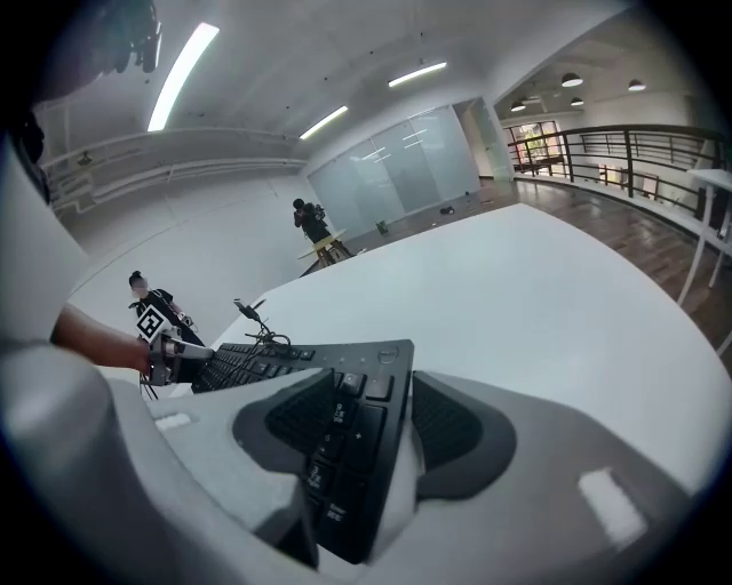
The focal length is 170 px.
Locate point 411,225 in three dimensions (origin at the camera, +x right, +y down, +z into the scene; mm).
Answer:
(810, -1394, 3512)

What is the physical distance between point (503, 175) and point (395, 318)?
5.80 metres

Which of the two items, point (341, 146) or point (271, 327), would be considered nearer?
point (271, 327)

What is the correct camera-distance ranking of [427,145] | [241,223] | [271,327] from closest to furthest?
[271,327] < [241,223] < [427,145]

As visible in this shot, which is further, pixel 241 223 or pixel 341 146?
pixel 341 146

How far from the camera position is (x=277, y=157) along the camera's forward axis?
353.8 cm

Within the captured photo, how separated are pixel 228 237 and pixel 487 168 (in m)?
7.17

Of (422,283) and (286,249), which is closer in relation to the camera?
(422,283)

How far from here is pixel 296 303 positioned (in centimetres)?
37.4

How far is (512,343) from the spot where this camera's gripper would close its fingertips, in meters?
0.11

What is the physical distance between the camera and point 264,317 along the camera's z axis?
0.41 meters

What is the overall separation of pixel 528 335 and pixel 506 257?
0.11 m

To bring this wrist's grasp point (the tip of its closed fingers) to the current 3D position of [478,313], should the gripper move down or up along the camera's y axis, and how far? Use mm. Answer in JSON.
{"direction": "up", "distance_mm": 33}

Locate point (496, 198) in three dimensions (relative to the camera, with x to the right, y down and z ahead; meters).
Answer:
(2.376, -1.789, 2.688)

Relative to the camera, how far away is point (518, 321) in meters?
0.11

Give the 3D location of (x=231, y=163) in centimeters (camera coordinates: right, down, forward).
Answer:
(-246.3, -222.6, 212.6)

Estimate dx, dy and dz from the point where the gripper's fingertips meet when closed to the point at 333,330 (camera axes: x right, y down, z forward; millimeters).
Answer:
(-45, -1, 114)

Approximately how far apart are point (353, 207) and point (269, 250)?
270.7 cm

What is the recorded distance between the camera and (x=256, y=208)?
306.8 centimetres

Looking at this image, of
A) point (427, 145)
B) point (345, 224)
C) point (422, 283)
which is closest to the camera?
point (422, 283)

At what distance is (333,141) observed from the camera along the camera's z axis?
12.385ft

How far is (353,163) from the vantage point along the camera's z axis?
405.9cm

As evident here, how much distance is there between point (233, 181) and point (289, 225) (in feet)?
5.27

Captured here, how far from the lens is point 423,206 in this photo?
431.0 cm

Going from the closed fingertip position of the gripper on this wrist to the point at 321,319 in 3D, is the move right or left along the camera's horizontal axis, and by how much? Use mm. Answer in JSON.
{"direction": "left", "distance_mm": 71}

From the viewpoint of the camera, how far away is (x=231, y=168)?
222.6 centimetres

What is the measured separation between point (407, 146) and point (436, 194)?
1434 millimetres
